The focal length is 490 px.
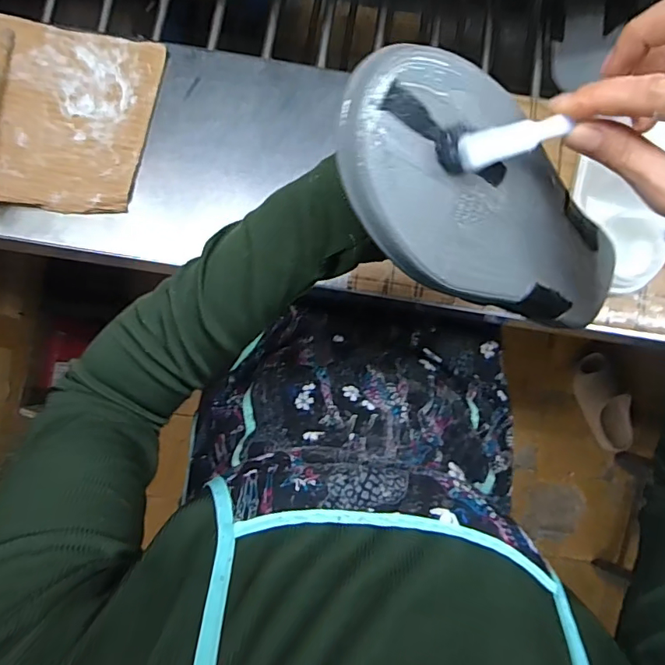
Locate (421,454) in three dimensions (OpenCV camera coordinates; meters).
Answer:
(0.080, 0.109, 0.435)

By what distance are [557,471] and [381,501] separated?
1.181 m

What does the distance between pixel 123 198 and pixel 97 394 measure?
0.244 m

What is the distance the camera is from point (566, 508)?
126.2 cm

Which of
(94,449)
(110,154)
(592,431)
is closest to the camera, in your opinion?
(94,449)

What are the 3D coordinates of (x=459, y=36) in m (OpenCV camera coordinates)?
(0.233, -0.545, 0.898)

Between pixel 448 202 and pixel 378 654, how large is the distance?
19.3 centimetres

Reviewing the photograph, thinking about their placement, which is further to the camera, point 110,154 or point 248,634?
point 110,154

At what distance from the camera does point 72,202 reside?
48.1 centimetres

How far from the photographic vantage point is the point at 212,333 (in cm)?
32.0

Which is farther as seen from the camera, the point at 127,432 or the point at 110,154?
the point at 110,154

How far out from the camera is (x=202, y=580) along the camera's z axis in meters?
0.216

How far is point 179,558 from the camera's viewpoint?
0.749 feet

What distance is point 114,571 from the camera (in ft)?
0.703

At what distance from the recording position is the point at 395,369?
50.4cm

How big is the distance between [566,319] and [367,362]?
8.24 inches

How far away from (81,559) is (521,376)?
1255 mm

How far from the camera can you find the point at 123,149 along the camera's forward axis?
494mm

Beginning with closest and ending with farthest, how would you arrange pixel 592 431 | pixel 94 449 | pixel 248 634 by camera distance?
pixel 248 634 < pixel 94 449 < pixel 592 431

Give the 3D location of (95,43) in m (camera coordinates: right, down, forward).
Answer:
(-0.246, -0.299, 0.504)

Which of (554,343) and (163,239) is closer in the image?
(163,239)

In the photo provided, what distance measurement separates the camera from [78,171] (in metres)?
0.487

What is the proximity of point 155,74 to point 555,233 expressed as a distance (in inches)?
17.32
